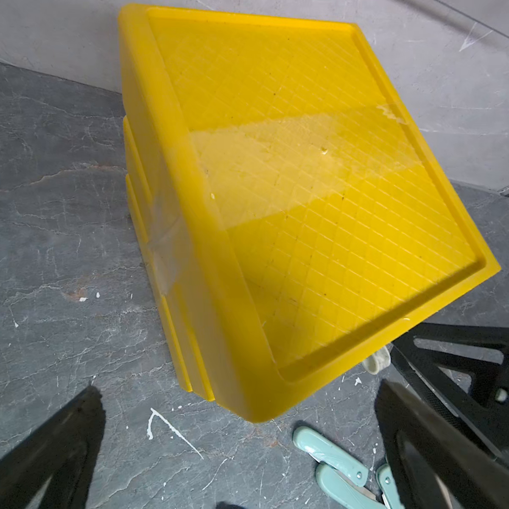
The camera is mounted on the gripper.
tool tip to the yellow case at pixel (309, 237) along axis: 2.7 inches
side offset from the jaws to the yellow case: 1.3 inches to the right
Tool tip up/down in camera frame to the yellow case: up
